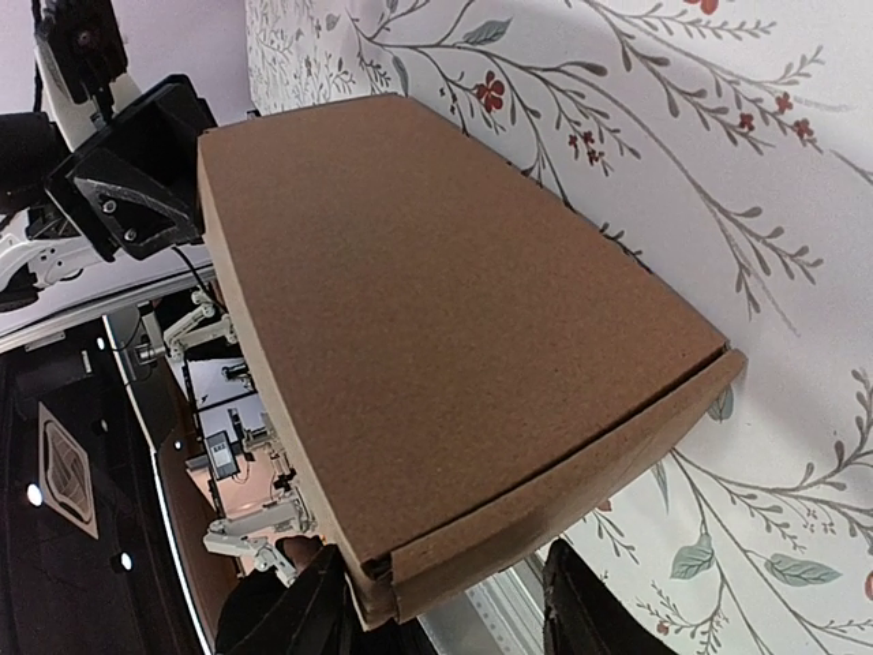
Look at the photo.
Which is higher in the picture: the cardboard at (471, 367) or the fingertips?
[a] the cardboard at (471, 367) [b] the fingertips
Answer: [a] the cardboard at (471, 367)
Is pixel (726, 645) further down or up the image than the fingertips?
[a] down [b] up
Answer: [a] down
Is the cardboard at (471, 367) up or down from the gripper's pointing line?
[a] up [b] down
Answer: [a] up
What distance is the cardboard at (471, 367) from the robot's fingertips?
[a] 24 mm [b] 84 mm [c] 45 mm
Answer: [c] 45 mm
